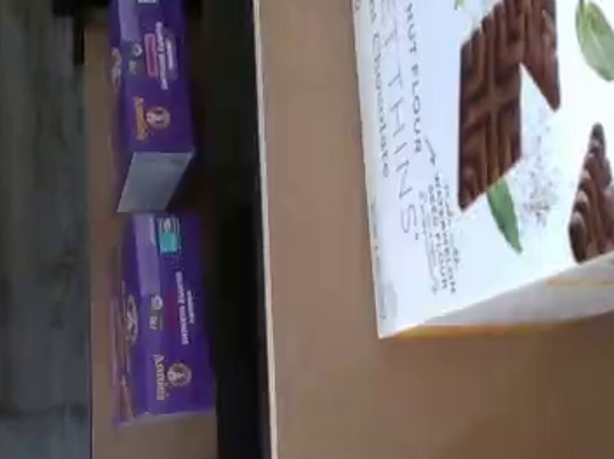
pixel (x=94, y=72) distance from viewpoint = 0.99 meters
range to pixel (x=587, y=176) = 0.18 meters
foreground pick, pixel (x=13, y=451) vs pixel (x=159, y=172) = Pixel (x=159, y=172)
